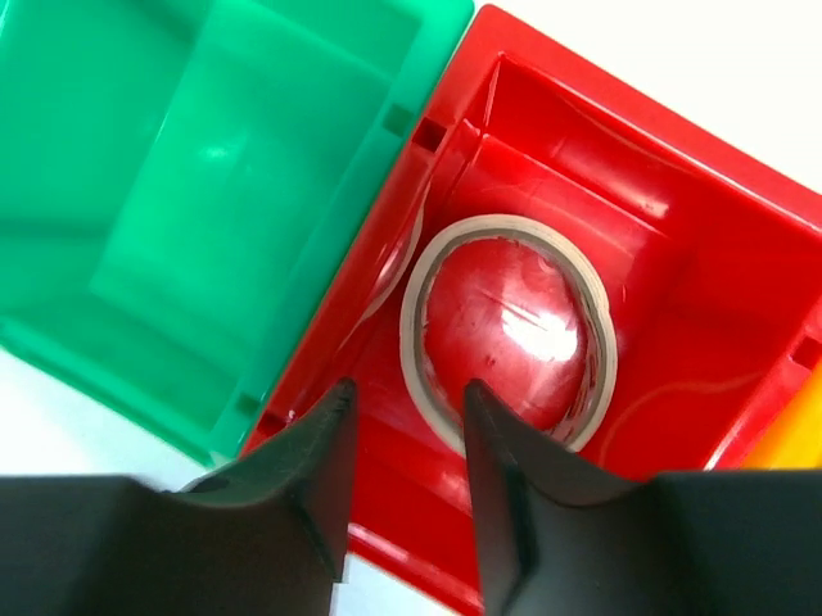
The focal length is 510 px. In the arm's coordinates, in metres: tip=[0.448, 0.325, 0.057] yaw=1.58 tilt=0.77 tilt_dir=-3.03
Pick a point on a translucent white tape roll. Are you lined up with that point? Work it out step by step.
Translucent white tape roll: at (581, 422)
Where the gripper would land if it went straight down: (423, 362)
Gap right in the image: about 0.060 m
Gap up in the image: about -0.023 m
Image right, in the arm's axes = (cos(yaw), sin(yaw)) = (cos(1.58), sin(1.58)) = (-0.009, 1.000)
Image up, in the arm's axes = (-sin(yaw), cos(yaw)) = (-1.000, -0.009)
Move = gap right * image right + gap up * image up = 0.060 * (-0.009, 1.000) + (-0.023) * (-1.000, -0.009) = (0.022, 0.060) m
Target = tip + move = (0.448, 0.325) + (0.022, 0.060) = (0.470, 0.385) m
Distance to move = sqrt(0.022^2 + 0.060^2) = 0.064 m
Lined up (within 0.02 m)? 0.064 >= 0.02, so no
